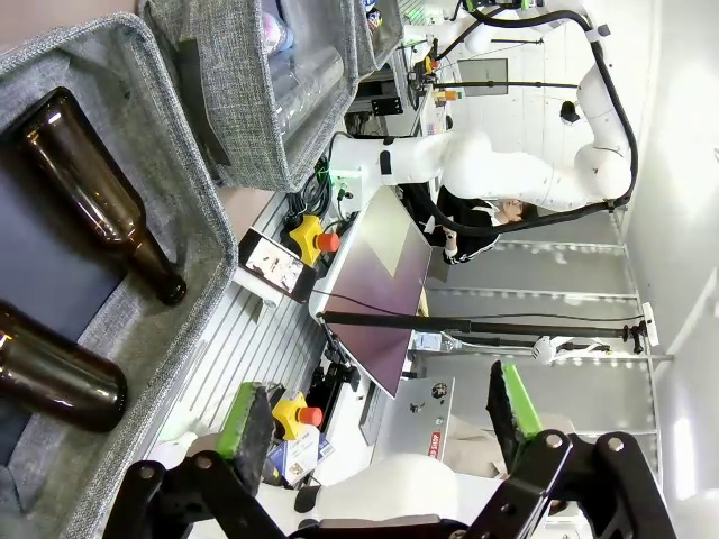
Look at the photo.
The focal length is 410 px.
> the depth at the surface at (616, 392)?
243.1 cm or so.
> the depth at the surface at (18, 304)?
20.0 cm or so.
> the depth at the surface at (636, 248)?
291.0 cm or so.
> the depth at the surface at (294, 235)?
79.3 cm or so.
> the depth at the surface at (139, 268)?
27.3 cm or so.
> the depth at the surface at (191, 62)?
27.9 cm or so.
